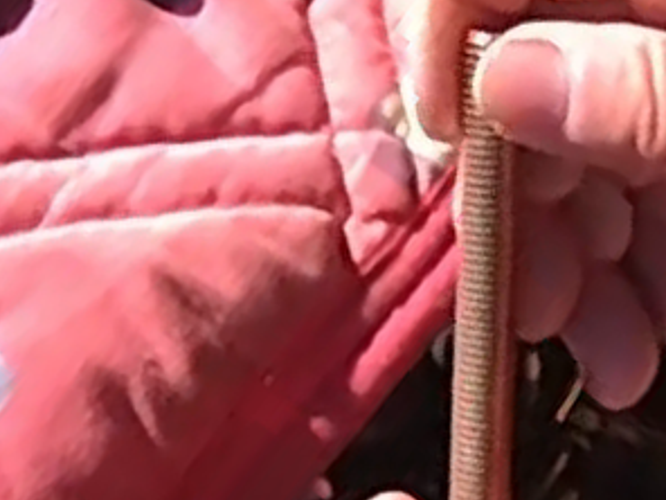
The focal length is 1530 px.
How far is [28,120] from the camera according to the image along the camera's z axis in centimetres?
31.9

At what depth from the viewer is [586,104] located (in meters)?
0.216

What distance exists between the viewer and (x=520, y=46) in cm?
21.9

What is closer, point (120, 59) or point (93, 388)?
point (93, 388)

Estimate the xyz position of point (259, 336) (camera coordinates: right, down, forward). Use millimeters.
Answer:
(-15, 17, 309)

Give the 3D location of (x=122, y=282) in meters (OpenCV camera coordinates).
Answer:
(-0.041, 0.006, 0.302)

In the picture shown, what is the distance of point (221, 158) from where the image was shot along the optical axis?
320mm

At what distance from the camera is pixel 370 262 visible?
1.050ft

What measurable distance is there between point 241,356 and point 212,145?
4.6cm

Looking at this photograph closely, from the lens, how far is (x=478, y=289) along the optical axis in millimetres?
239

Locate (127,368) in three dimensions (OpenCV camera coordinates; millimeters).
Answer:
(-39, 22, 298)

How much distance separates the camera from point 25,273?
0.300 meters

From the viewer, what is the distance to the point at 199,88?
32.6 cm

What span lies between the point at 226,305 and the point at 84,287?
1.10 inches

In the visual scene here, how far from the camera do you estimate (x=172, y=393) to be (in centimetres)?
30.0

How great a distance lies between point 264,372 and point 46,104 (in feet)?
0.238

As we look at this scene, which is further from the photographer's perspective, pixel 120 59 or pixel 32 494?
pixel 120 59

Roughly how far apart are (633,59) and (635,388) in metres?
0.063

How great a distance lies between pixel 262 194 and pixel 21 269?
51mm
